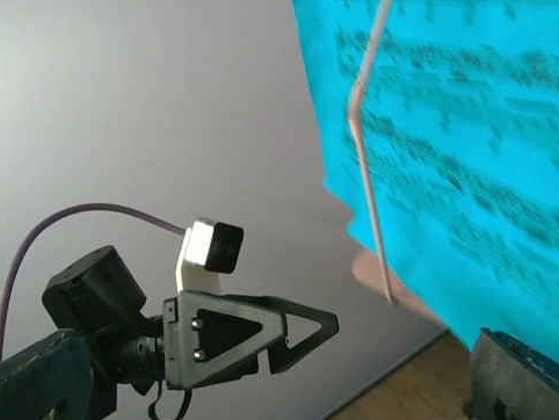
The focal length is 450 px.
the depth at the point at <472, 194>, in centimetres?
approximately 16.2cm
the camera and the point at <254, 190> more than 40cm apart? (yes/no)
yes
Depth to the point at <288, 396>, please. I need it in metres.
approximately 0.825m
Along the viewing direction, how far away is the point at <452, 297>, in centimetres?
approximately 17.0cm
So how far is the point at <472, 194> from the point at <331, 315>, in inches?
approximately 8.7in
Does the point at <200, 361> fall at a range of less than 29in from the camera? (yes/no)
yes
